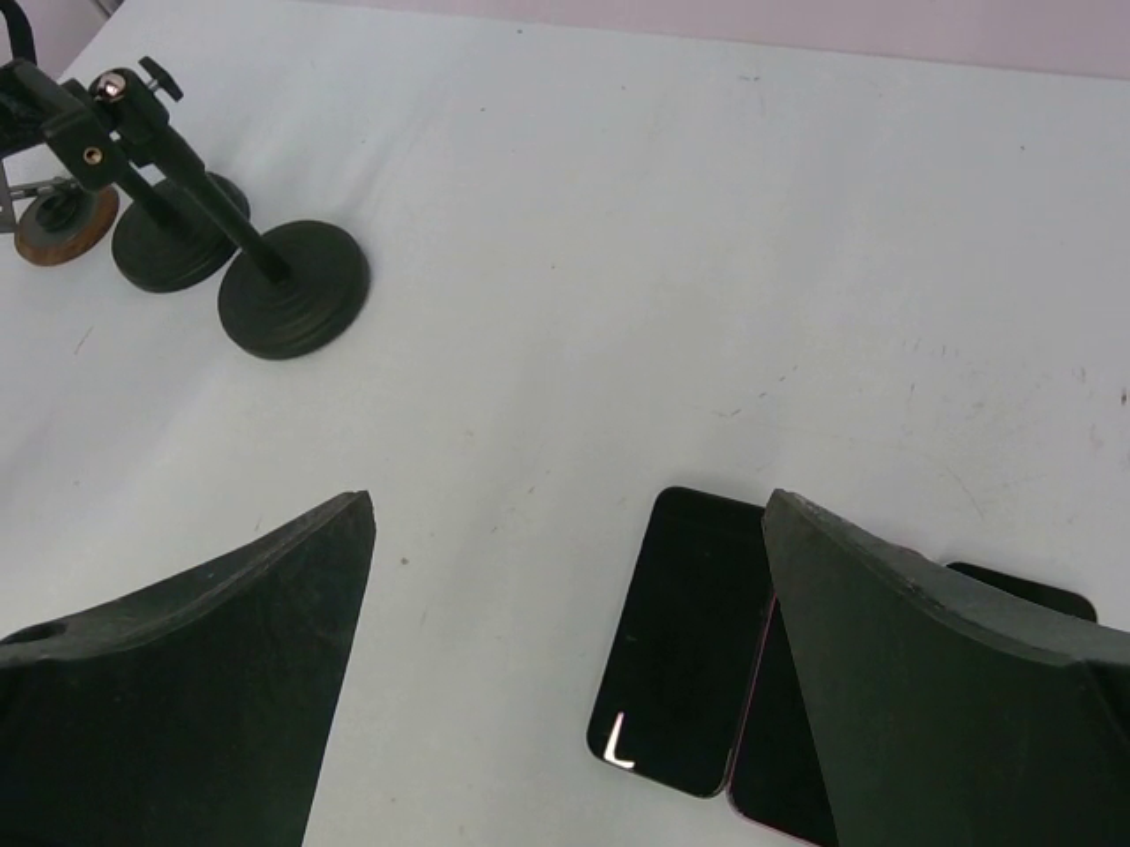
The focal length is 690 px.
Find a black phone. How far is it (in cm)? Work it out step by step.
Position in the image: (668, 706)
Endpoints: (651, 779), (721, 498)
Size in the image = √((721 - 651)² + (779 - 498)²) = 290 px
Real size ≈ 14.5 cm
Depth = focal length · real size / size in the image = 690 · 14.5 / 290 = 34.5 cm
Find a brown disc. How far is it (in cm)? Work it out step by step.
Position in the image: (48, 242)
Endpoints: (16, 234), (111, 223)
Size in the image = √((111 - 16)² + (234 - 223)²) = 96 px
Real size ≈ 8.2 cm
Depth = focal length · real size / size in the image = 690 · 8.2 / 96 = 58.9 cm
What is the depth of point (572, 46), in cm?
56.2
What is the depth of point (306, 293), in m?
0.49
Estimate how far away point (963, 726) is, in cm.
7.5
